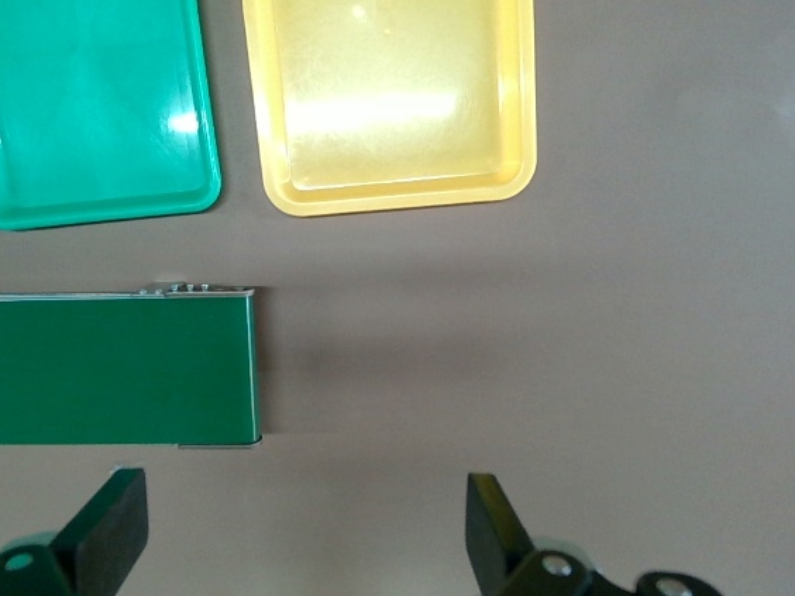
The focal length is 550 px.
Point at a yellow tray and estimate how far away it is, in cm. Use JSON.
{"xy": [392, 54], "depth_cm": 52.7}
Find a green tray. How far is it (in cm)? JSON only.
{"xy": [69, 45], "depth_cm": 53.3}
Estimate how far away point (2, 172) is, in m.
0.558
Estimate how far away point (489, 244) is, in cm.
56.4
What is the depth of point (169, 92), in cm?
53.9
